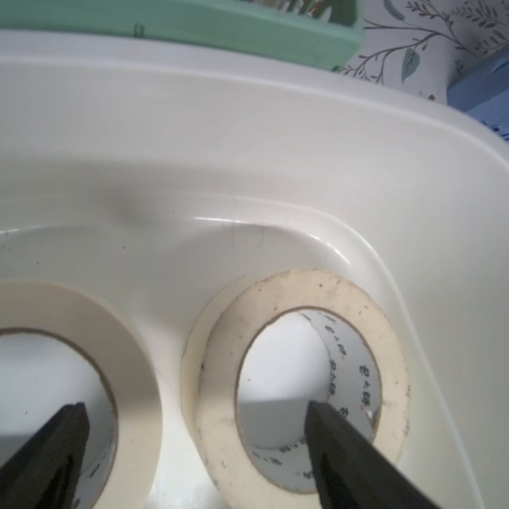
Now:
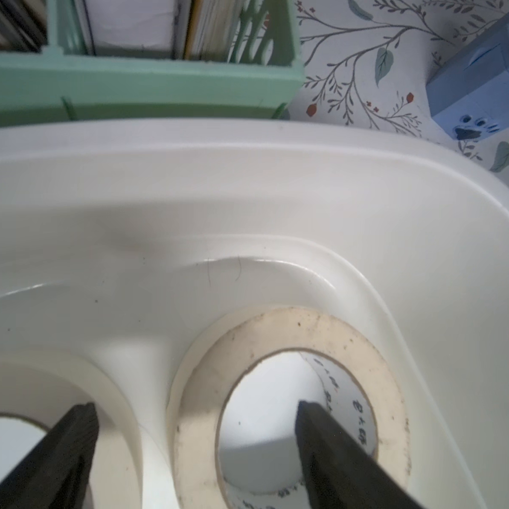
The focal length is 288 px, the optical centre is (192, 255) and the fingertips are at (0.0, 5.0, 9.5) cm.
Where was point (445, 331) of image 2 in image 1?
[450, 309]
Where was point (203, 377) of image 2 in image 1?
[229, 321]
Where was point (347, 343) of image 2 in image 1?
[362, 309]
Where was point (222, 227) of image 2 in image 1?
[252, 189]
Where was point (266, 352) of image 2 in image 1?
[288, 307]
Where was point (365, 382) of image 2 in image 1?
[374, 346]
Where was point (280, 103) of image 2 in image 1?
[334, 65]
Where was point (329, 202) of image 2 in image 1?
[363, 170]
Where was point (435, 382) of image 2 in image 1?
[434, 358]
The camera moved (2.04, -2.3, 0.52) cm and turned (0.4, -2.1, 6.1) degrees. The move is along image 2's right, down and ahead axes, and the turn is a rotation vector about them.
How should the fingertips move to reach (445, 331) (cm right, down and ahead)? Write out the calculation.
Same point in image 1: (450, 309)
Lens distortion: small
Without the rotation = (450, 309) rotated by (-0.4, 2.1, -6.1) degrees = (475, 284)
Parallax in y = 284 − 331 = -47 px
Pixels from centre = 284 − 255 = 29 px
Depth = (focal length × move down − pixels from centre × move ahead) / parallax = (288 × (-2.3) − 29 × 0.52) / (-47) = (-662.4 − 15.08) / (-47) = -677.48 / (-47) = 14.4 cm
Right of the camera ≈ 12.7 cm
Down from the camera ≈ 3.6 cm
From the fingertips = (right, down, depth) − fingertips = (12.7, 3.6, 14.4) − (0.0, 5.0, 9.5) = (12.7, -1.4, 4.9) cm
Between the fingers? no
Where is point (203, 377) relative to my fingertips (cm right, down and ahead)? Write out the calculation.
Same point in image 1: (229, 321)
Lens distortion: small
Without the rotation = (229, 321) rotated by (-0.4, 2.1, -6.1) degrees = (247, 319)
Parallax in y = 319 − 377 = -58 px
Pixels from centre = 319 − 255 = 64 px
Depth = (focal length × move down − pixels from centre × move ahead) / parallax = (288 × (-2.3) − 64 × 0.52) / (-58) = (-662.4 − 33.28) / (-58) = -695.68 / (-58) = 12.0 cm
Right of the camera ≈ 0.4 cm
Down from the camera ≈ 4.8 cm
From the fingertips = (right, down, depth) − fingertips = (0.4, 4.8, 12.0) − (0.0, 5.0, 9.5) = (0.4, -0.2, 2.5) cm
Between the fingers? no
